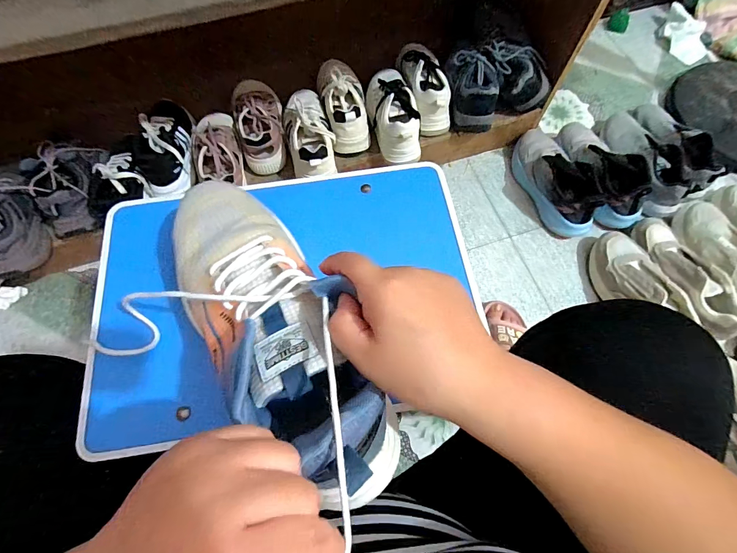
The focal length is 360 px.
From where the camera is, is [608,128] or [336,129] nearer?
[336,129]

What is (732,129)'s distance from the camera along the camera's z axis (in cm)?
94.3

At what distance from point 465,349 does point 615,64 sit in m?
1.290

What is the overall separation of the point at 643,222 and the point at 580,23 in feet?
1.405

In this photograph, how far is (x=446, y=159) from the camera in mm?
889

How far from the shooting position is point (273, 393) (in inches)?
8.89

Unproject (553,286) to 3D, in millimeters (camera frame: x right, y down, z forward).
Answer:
(411, 22, 810)

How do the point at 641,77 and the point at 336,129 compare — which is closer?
the point at 336,129

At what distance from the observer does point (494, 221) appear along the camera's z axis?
86.5 centimetres

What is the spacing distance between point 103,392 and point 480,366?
0.986 feet

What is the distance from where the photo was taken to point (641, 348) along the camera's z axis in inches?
12.84

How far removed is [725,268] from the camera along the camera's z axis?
733mm

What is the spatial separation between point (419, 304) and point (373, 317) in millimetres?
27

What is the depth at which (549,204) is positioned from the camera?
830 mm

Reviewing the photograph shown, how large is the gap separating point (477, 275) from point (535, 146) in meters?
0.356

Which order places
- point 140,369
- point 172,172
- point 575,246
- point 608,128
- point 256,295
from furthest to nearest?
point 608,128
point 575,246
point 172,172
point 140,369
point 256,295

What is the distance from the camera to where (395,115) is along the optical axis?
76.4cm

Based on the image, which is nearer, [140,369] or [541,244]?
[140,369]

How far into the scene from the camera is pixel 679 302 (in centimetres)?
69.0

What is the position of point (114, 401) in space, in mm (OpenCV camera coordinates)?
(-208, 102, 298)

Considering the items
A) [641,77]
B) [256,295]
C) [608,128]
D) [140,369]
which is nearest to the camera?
[256,295]

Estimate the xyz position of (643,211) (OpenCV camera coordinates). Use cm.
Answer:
(64.2, -15.2, 85.0)

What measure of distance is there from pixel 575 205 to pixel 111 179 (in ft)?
3.046
